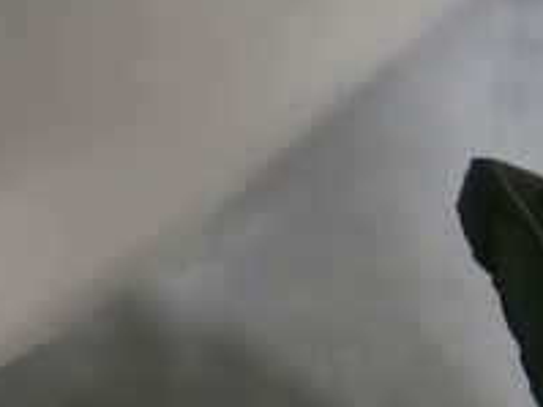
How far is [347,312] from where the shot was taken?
2.319 ft

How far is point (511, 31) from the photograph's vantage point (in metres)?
0.69

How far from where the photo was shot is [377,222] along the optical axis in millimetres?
705

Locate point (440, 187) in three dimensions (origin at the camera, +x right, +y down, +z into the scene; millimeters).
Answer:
(118, -12, 692)

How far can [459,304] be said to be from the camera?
0.70 m

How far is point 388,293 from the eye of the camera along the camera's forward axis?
0.70 m

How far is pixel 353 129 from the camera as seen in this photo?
70.5 centimetres

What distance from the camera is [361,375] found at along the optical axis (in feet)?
2.31

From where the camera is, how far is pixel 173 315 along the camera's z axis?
0.73 metres

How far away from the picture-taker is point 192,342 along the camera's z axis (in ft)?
2.37
